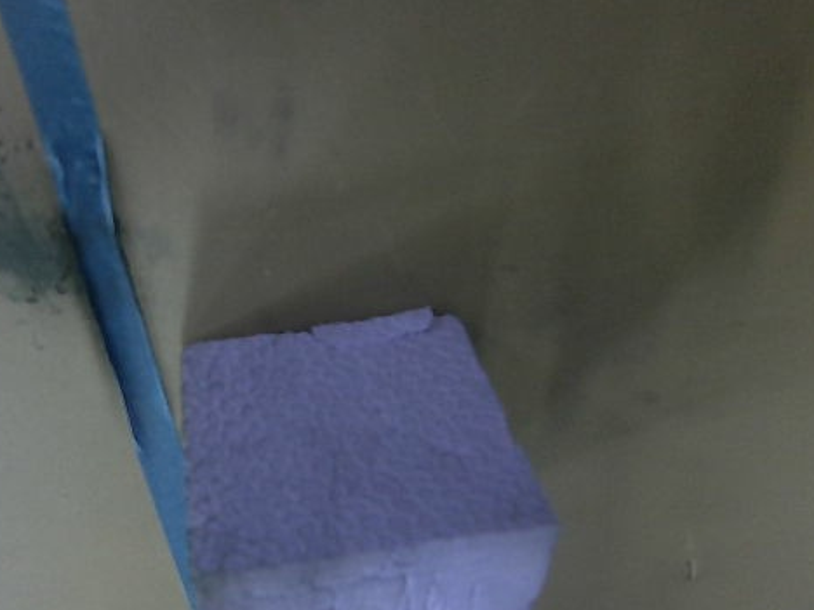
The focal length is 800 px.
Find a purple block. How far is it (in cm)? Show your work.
Location: (371, 523)
Edge pixels: (193, 562), (549, 508)
Span in the image = √((549 - 193)² + (562 - 508)²) = 360 px
Actual span ≈ 5.5 cm
Distance = focal length · actual span / span in the image = 800 · 5.5 / 360 = 12.2 cm
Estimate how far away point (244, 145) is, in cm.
13.9
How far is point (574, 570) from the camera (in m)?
0.228
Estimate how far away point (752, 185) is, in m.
0.156
